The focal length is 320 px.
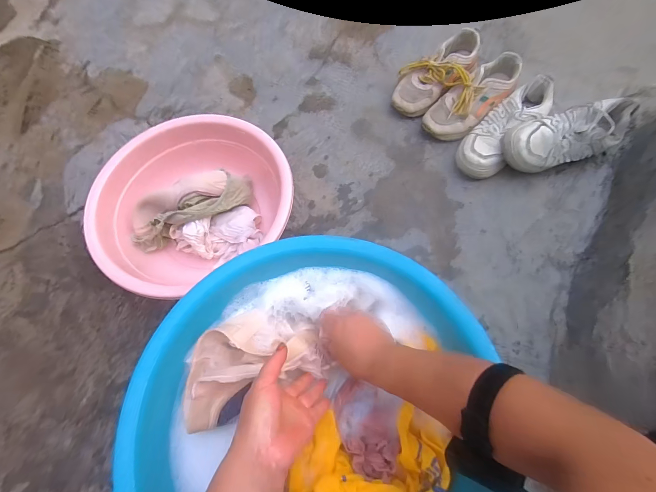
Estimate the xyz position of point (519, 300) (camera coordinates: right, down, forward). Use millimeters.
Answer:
(342, 98, 579)

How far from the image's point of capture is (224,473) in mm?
292

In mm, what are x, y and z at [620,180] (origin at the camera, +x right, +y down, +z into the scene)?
(553, -124, 614)

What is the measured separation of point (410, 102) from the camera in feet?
2.381

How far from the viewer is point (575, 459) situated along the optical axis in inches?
8.48

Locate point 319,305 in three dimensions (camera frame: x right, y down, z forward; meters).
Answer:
(-0.012, 0.087, 0.479)

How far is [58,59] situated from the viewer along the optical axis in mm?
879

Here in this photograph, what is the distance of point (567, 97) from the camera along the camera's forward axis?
2.481ft

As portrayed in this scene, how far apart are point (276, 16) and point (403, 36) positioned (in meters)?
0.363

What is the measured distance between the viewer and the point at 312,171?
70.6 centimetres

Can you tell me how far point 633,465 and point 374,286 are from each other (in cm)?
31.7

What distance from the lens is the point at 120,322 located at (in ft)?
1.968

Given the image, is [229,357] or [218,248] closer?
[229,357]

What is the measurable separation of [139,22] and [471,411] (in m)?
1.219

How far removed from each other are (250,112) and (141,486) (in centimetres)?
72.6

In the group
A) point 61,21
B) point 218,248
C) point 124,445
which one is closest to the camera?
point 124,445

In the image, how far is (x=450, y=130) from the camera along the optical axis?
69.8cm

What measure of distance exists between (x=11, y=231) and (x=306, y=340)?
69.5 centimetres

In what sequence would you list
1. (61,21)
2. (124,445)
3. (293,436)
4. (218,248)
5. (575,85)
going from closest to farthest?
(293,436)
(124,445)
(218,248)
(575,85)
(61,21)

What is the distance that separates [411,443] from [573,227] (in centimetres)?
50.6

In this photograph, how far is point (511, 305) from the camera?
578 mm

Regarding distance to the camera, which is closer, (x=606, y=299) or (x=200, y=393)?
(x=200, y=393)

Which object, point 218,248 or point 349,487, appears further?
point 218,248
